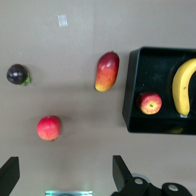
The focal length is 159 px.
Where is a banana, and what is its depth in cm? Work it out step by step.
Position in the image: (181, 86)
Endpoints: (176, 108), (194, 58)
Apparent size = sqrt((194 - 176)^2 + (108 - 58)^2) = 53 px
True size: about 16.2 cm
Depth = focal length * true size / apparent size = 159 * 16.2 / 53 = 48.6 cm
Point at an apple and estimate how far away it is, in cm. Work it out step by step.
Position in the image: (149, 102)
Endpoints: (149, 92), (149, 114)
Apparent size = 114 - 92 = 22 px
True size: about 6.8 cm
Depth = focal length * true size / apparent size = 159 * 6.8 / 22 = 49.1 cm
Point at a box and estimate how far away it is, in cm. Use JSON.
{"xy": [129, 94], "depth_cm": 45.8}
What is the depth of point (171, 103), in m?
0.536
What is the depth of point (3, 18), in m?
0.464
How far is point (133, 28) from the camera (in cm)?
46.7
